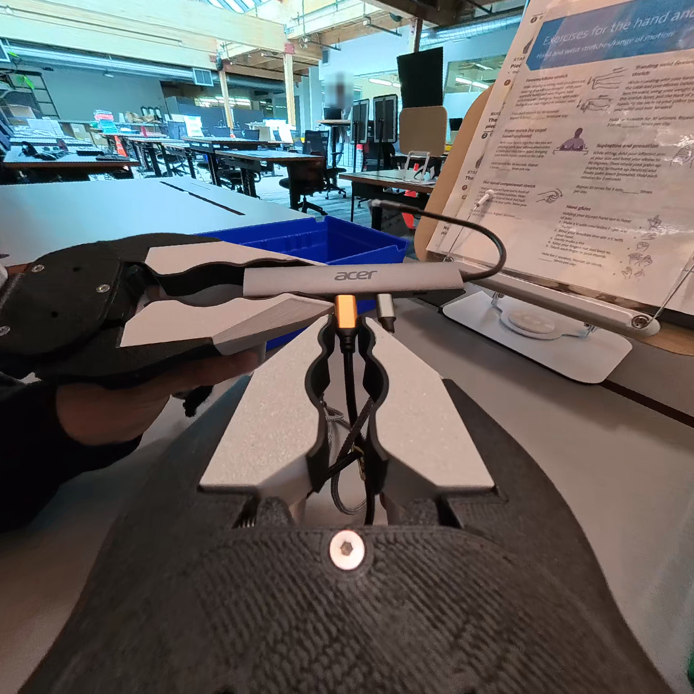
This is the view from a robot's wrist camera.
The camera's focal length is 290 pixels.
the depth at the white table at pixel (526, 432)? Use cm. 28.5 centimetres.
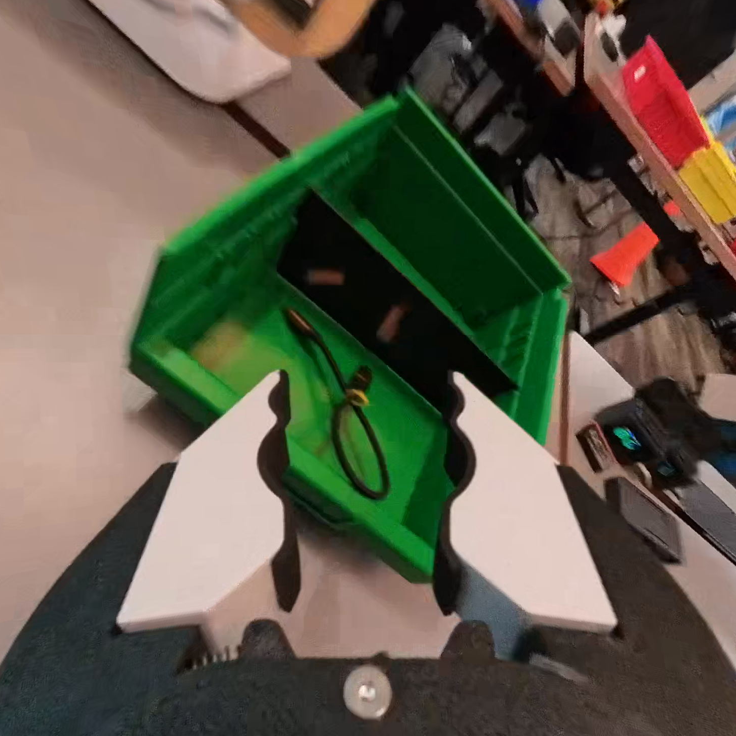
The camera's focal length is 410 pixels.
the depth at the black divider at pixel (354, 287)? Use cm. 29.9 centimetres.
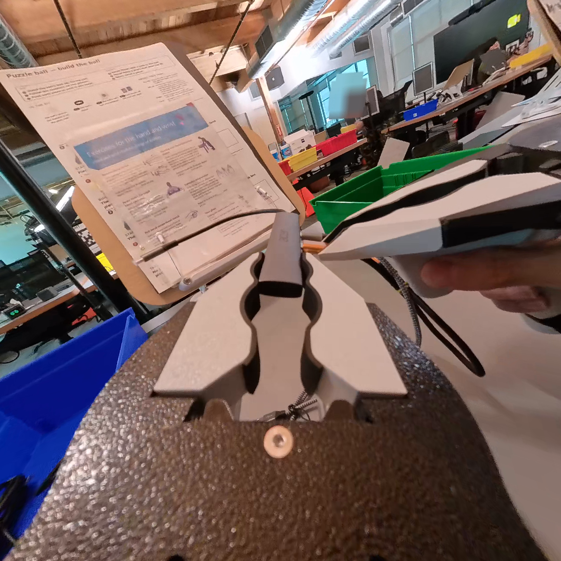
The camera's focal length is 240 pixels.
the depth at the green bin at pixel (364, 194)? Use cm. 57.3 centimetres.
